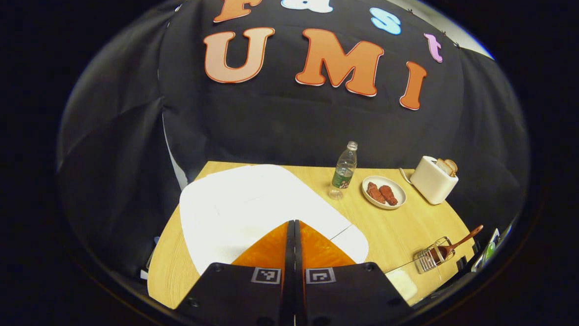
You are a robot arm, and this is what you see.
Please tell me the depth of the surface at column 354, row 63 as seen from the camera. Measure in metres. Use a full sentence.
From the viewpoint of this photo, the surface at column 354, row 63 is 0.464 m away.

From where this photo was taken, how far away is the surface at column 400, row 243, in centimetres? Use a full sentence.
The surface at column 400, row 243 appears at a camera distance of 28.4 cm.

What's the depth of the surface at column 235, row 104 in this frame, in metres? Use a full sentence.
The surface at column 235, row 104 sits 0.575 m from the camera.

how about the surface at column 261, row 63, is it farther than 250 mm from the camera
yes

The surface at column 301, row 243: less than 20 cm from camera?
yes

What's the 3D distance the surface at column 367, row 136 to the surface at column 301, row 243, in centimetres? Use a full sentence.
Measured point to point, the surface at column 367, row 136 and the surface at column 301, row 243 are 66.4 cm apart.

